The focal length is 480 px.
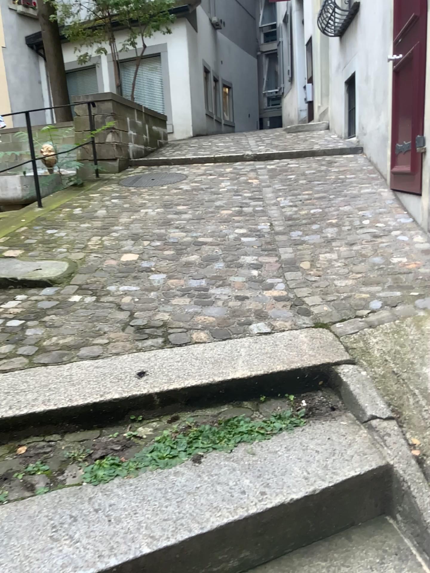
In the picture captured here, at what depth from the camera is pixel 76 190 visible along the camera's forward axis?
4.74m

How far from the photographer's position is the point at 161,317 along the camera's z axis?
2.18m

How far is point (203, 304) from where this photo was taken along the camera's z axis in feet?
7.58

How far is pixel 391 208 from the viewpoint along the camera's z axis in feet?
11.1

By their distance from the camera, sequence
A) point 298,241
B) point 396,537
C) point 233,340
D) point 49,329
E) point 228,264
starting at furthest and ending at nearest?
point 298,241
point 228,264
point 49,329
point 233,340
point 396,537

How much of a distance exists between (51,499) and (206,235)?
7.29 ft

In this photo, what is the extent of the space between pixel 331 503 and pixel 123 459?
61 centimetres

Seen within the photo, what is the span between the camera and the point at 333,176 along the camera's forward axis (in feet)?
14.8

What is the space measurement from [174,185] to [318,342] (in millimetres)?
3035

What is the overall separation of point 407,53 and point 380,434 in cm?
278

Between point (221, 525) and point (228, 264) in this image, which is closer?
point (221, 525)

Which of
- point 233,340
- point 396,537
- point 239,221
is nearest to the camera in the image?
point 396,537

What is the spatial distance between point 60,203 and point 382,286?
3029mm

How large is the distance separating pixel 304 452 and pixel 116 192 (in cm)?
359

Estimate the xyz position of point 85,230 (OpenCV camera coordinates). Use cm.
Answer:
(-95, -36, 349)

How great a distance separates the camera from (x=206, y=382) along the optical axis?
1.68 meters

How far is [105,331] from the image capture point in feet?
6.77

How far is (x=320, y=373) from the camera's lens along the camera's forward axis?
1.81 m

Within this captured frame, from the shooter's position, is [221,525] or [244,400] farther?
[244,400]

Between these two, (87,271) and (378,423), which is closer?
(378,423)

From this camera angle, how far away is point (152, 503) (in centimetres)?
122

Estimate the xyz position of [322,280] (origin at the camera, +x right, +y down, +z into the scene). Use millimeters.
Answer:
(564, -2, 2471)

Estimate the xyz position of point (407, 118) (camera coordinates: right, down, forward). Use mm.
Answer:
(1373, -1147, 3373)
